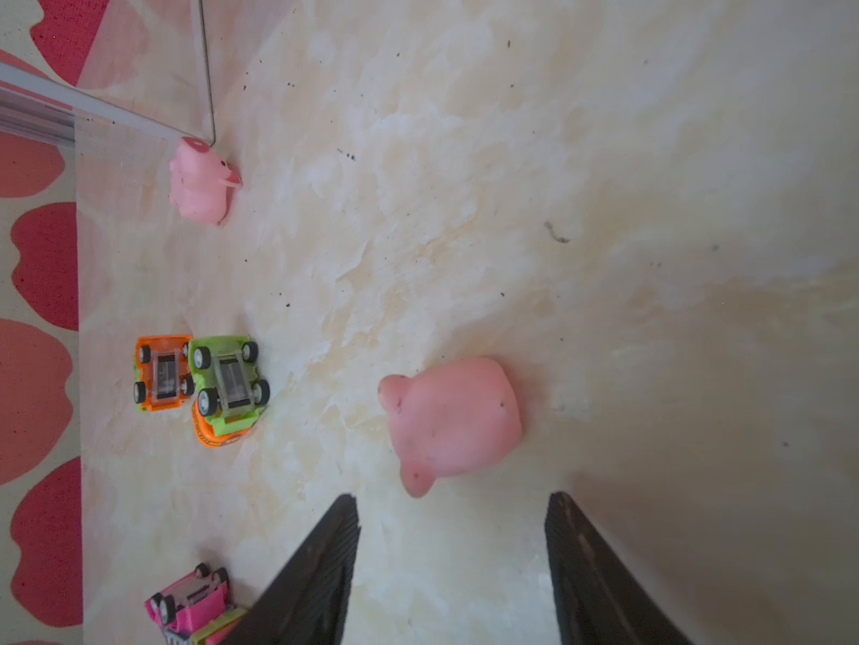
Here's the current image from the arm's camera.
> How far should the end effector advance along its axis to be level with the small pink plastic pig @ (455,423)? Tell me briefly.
About 11 mm, forward only.
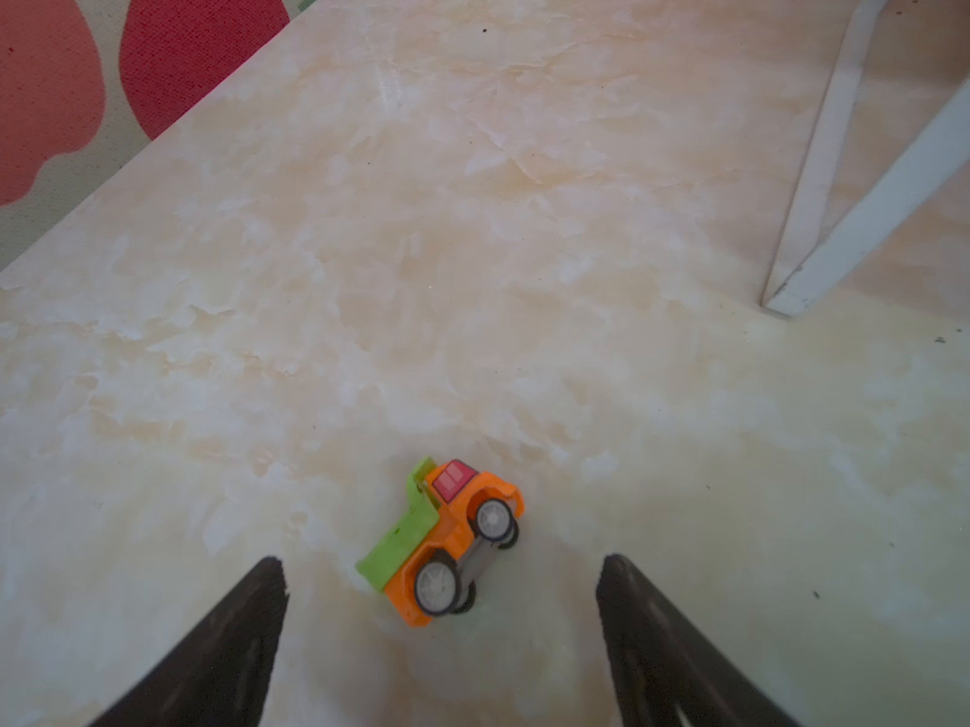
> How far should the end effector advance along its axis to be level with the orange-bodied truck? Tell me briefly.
About 14 mm, forward only.
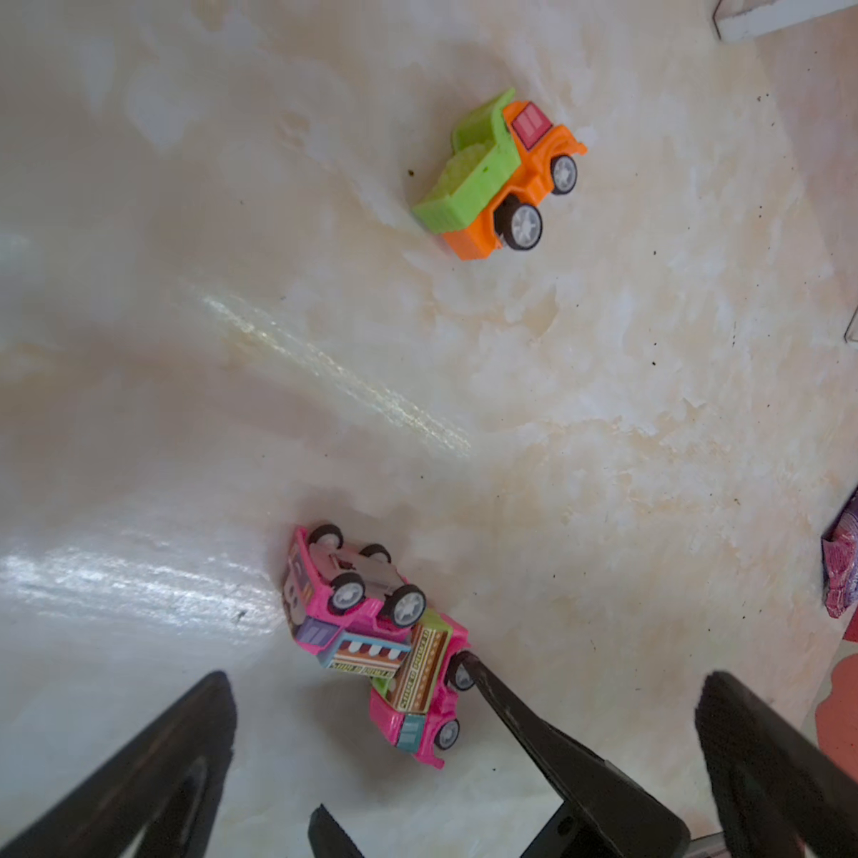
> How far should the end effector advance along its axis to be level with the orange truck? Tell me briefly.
About 97 mm, forward only.
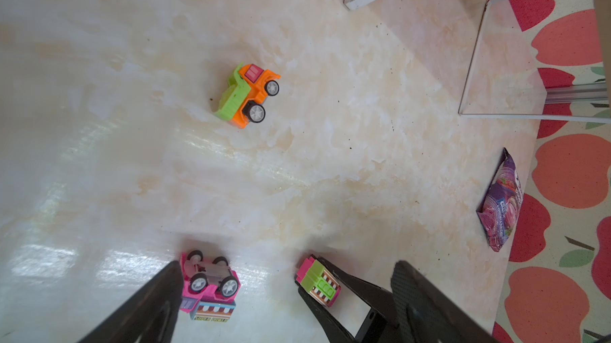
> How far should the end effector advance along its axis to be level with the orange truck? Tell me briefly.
About 104 mm, forward only.
